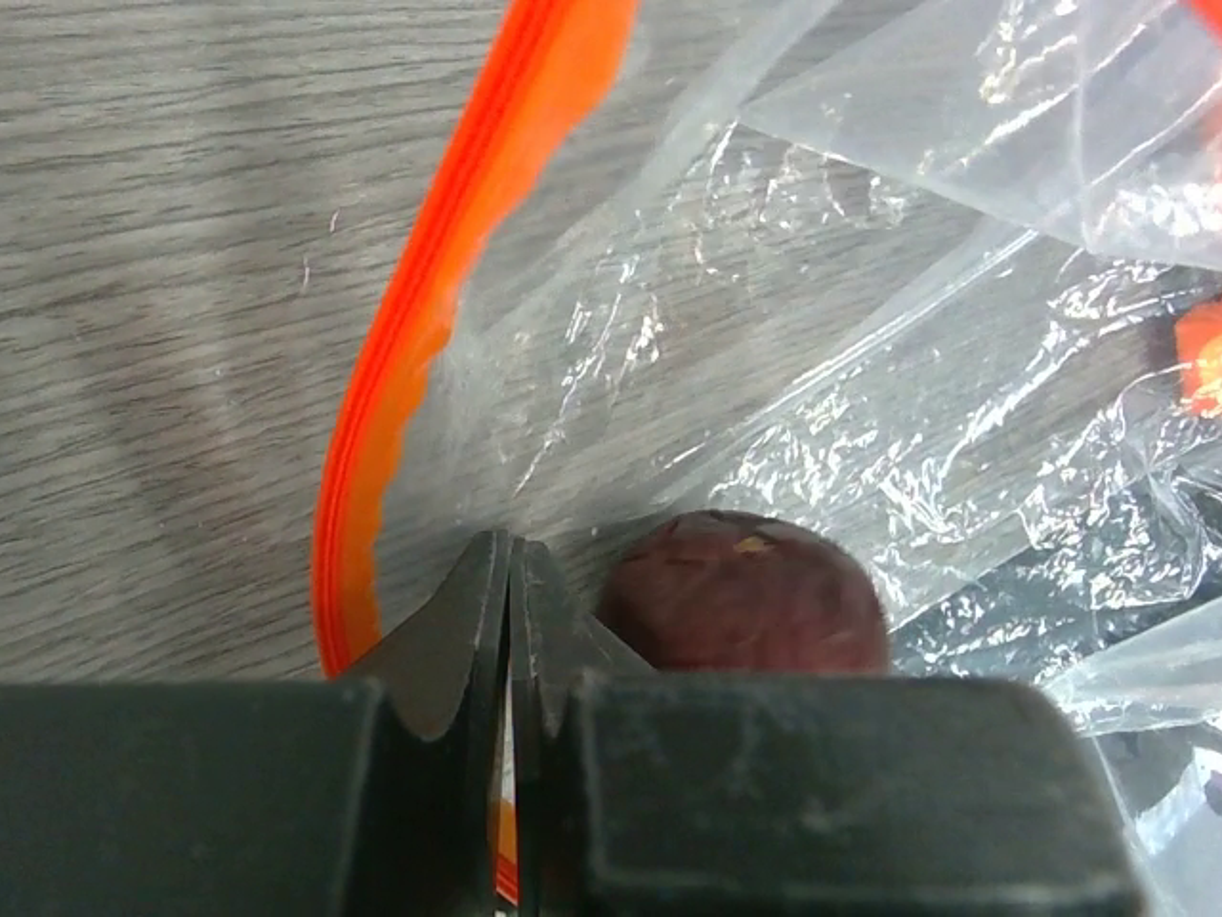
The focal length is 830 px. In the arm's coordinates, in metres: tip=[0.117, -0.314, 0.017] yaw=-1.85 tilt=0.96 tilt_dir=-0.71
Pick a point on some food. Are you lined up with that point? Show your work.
Food: pixel (736, 593)
Going straight down, the gripper lands at: (493, 559)
Offset right in the image ≈ 0.036 m
Offset up in the image ≈ -0.005 m
Image right, in the arm's axes = (cos(yaw), sin(yaw)) = (cos(-1.85), sin(-1.85)) = (-0.276, -0.961)
Image up, in the arm's axes = (-sin(yaw), cos(yaw)) = (0.961, -0.276)
Move = offset right * image right + offset up * image up = 0.036 * (-0.276, -0.961) + (-0.005) * (0.961, -0.276) = (-0.015, -0.033) m
Target = tip + move = (0.117, -0.314) + (-0.015, -0.033) = (0.102, -0.347) m
Length of the move = sqrt((-0.015)^2 + (-0.033)^2) = 0.036 m
Lined up (within 0.02 m)? 0.036 >= 0.02, so no
